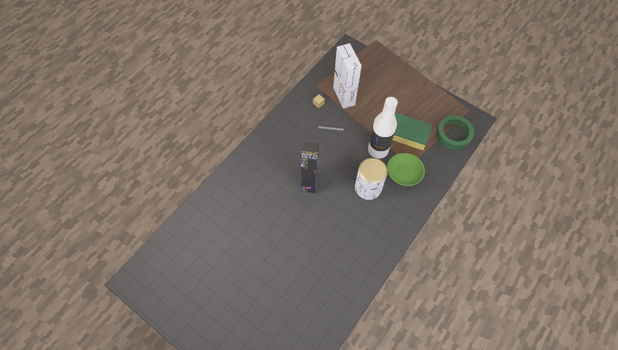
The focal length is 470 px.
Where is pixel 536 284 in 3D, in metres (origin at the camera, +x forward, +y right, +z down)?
(1.794, 0.867, 0.418)

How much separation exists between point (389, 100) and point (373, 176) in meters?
0.19

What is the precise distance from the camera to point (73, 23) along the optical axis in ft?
7.81

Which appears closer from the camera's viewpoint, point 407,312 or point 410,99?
point 410,99

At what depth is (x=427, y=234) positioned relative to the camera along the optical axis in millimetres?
1883

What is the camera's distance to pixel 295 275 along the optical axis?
3.909 ft

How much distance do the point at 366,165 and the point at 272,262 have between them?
1.132 feet

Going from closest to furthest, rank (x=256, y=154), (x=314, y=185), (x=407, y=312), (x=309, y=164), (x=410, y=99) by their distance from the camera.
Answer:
(x=309, y=164)
(x=314, y=185)
(x=256, y=154)
(x=410, y=99)
(x=407, y=312)

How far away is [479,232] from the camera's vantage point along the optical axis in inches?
74.30

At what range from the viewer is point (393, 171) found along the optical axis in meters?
1.32

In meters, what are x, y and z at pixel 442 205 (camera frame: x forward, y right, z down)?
(1.941, 0.551, 0.125)

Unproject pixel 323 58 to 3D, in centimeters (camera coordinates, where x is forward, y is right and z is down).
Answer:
(151.5, 4.8, -37.4)

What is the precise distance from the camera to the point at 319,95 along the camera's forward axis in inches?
55.84

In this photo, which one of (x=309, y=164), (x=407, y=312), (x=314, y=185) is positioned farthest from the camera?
(x=407, y=312)

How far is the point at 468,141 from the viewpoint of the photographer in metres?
1.35

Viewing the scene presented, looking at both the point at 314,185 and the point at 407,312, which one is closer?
the point at 314,185

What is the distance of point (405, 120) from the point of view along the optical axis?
4.479 ft

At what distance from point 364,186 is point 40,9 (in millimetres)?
2135

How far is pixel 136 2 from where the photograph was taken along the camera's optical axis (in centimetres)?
245.2

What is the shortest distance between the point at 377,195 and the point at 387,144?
0.469 ft

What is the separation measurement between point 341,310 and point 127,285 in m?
0.54

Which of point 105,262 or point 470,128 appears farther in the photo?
point 105,262

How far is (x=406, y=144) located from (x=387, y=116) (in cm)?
20.5
